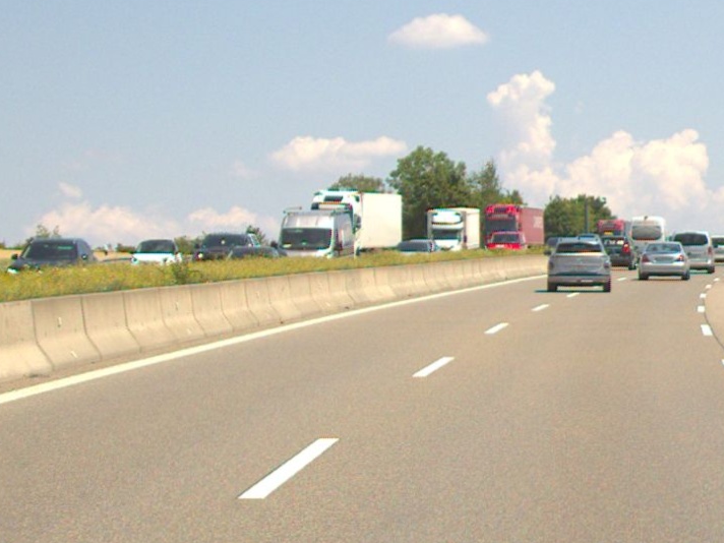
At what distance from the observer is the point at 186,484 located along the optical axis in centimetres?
2116

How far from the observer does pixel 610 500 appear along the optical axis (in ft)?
66.0

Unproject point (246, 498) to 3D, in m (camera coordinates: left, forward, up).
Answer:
(0.67, 20.25, -1.31)

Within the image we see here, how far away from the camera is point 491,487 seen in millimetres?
21066

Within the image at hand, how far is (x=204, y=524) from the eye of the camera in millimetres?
18439

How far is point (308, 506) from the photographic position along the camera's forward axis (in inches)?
764

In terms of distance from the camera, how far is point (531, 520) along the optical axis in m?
18.8

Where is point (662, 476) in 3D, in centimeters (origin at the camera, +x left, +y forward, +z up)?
(-190, 2202, -129)

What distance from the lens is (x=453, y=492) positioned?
2046cm

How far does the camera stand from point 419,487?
21208 millimetres

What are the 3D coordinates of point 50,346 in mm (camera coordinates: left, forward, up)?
(3360, 37985, -802)

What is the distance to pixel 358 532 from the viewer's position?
1780 centimetres
